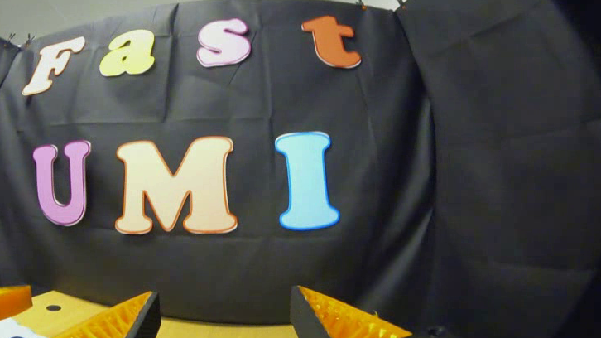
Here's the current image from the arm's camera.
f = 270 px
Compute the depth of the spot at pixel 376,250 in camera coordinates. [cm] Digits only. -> 75
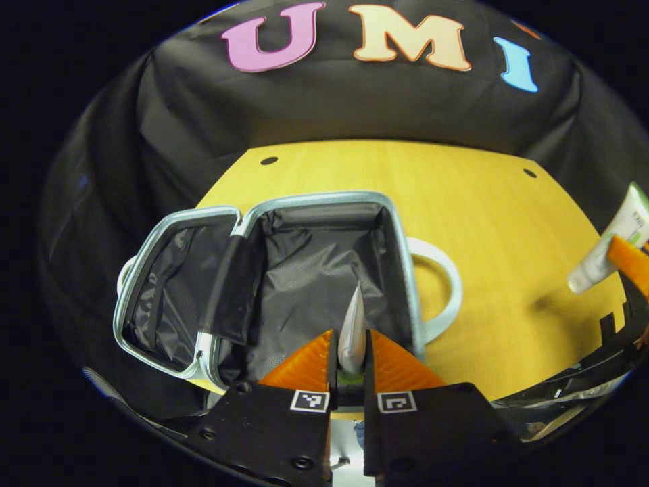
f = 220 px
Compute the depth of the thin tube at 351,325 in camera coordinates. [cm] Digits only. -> 11
